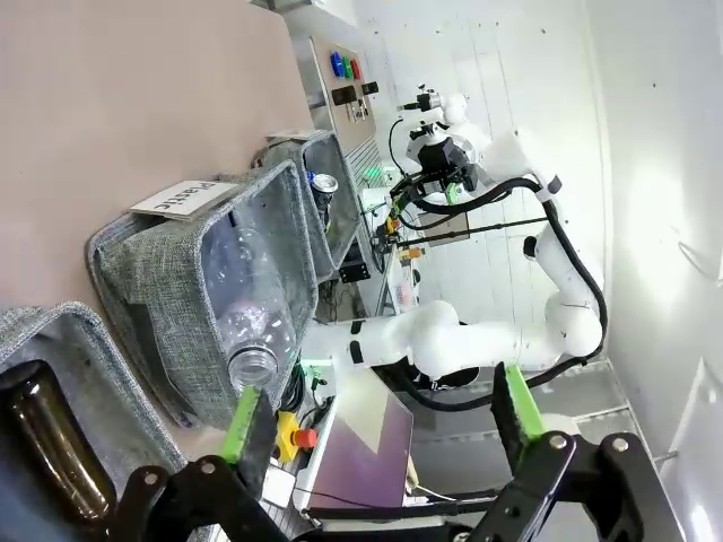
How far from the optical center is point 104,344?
233 millimetres

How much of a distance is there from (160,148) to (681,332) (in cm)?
300.0

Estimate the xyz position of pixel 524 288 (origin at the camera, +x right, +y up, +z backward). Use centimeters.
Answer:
(149.3, -10.2, -362.2)

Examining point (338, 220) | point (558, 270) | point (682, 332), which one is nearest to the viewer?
point (558, 270)

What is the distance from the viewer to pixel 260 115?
676 mm

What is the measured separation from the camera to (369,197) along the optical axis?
205.3 centimetres

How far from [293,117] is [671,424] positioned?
10.556ft

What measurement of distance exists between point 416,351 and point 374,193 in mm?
1305

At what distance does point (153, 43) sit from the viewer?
1.291ft

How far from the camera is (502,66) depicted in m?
2.83

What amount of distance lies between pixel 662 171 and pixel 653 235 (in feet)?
1.67

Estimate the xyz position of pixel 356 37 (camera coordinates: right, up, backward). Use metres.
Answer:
(-0.060, 1.846, -2.792)

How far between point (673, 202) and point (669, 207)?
3.08 inches

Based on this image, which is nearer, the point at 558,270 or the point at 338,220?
the point at 558,270

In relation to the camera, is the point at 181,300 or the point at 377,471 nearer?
the point at 181,300

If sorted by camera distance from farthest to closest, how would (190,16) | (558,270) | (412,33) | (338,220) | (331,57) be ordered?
(412,33) > (331,57) > (338,220) > (558,270) > (190,16)

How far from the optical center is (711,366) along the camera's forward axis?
182.1cm

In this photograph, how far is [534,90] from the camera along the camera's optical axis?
2.86 meters

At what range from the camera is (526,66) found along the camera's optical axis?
2.79 meters

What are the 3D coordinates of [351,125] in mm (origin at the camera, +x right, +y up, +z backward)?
(-66, 815, -2103)

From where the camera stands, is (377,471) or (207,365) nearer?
(207,365)

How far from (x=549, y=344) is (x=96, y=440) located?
32.51 inches

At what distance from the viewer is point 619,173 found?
2.77 meters
